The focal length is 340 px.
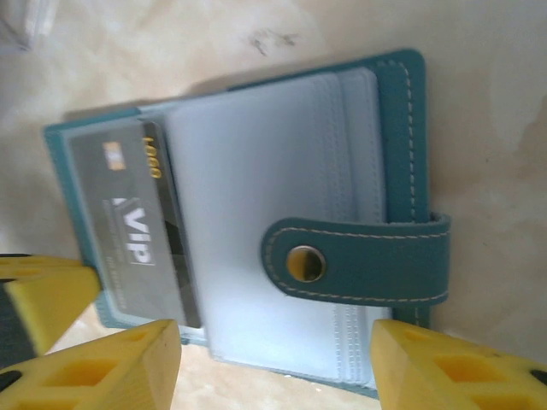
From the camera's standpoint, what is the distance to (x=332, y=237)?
8.4 centimetres

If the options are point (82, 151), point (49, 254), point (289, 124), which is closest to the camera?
point (289, 124)

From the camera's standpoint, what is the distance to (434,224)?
0.08m

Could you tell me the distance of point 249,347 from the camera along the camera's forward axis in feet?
0.40

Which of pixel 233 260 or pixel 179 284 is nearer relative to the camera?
pixel 233 260

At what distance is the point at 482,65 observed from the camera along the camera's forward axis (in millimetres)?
78

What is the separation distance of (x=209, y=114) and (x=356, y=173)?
5.0 centimetres

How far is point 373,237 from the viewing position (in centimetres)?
8.1

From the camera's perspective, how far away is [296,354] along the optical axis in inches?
4.43

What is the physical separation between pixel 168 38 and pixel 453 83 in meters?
0.09

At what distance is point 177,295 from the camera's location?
13.8 cm

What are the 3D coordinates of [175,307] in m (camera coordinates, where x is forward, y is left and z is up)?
(0.141, 0.041, -0.041)

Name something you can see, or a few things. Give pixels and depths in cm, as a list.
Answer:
- holder (402, 128): 8.3 cm
- VIP card (128, 222): 14.0 cm

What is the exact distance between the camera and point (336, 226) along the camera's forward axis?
3.27 inches

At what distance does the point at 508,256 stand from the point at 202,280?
9.5 centimetres

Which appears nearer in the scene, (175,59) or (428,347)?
(428,347)

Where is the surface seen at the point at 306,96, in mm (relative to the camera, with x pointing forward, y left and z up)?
(90, -9, 30)

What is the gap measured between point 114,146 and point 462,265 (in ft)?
0.42
